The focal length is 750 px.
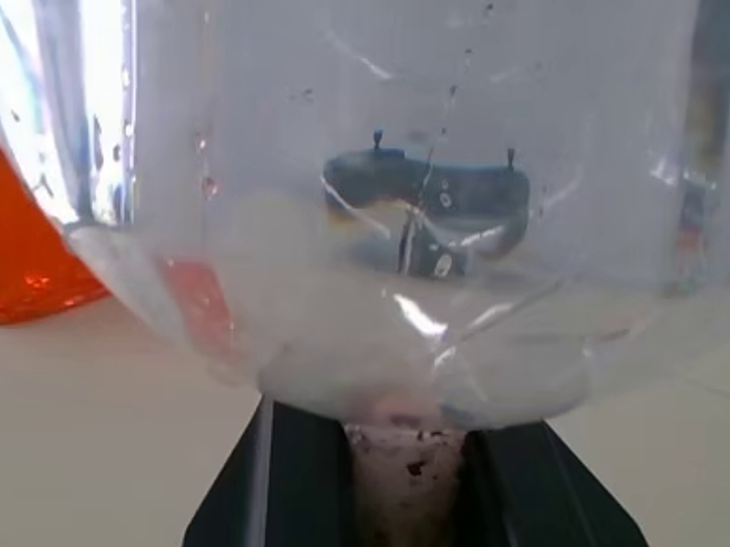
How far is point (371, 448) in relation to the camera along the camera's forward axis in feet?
0.222

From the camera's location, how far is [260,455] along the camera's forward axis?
0.215ft

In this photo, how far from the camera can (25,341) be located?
0.217 meters

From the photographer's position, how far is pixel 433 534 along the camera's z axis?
0.236ft

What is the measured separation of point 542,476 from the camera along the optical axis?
0.220 feet

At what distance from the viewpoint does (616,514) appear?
0.066m
